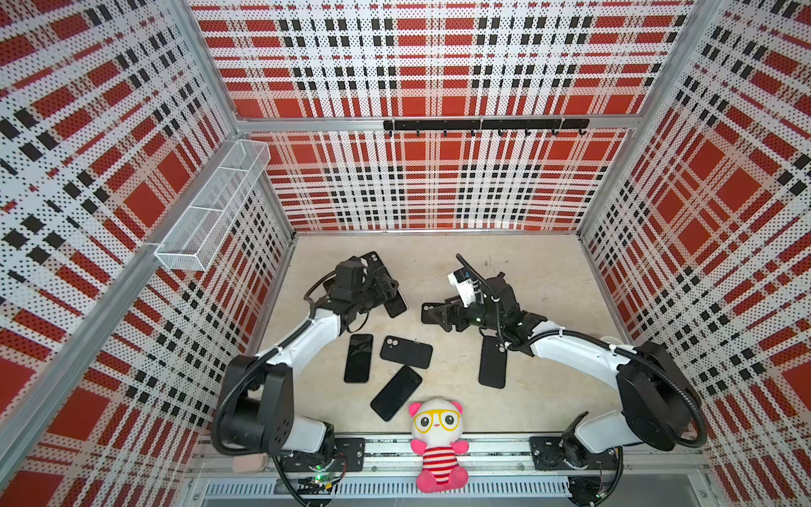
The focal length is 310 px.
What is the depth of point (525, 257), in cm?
116.6
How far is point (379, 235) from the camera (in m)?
1.29
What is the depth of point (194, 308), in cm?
76.1
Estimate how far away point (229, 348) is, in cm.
89.6
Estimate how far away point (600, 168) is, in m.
1.06
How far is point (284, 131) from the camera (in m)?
0.94
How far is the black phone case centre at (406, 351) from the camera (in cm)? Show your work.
Real span ≈ 15.3 cm
Edges: (381, 346), (431, 356)
Span in pixels = √((431 − 381)² + (356 − 346)²) = 51 px
Depth = focal length × real span / span in pixels = 310 × 15.3 / 51 = 93.0 cm
